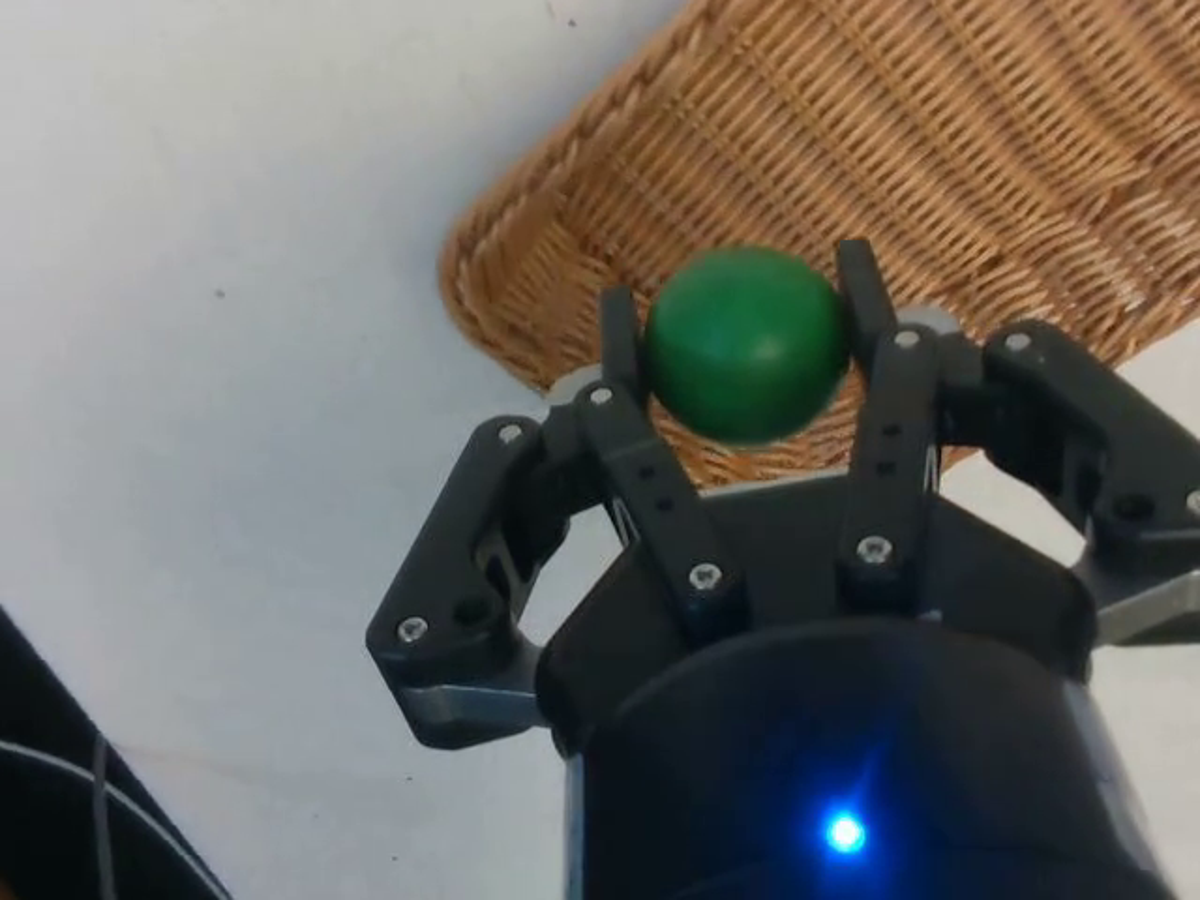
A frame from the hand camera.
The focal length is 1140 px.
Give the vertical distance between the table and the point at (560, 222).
Its height is 15 millimetres.

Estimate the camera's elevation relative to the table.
It's 374 millimetres up.

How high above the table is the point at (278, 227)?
Its height is 0 millimetres.

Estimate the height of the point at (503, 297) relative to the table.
Its height is 54 millimetres.

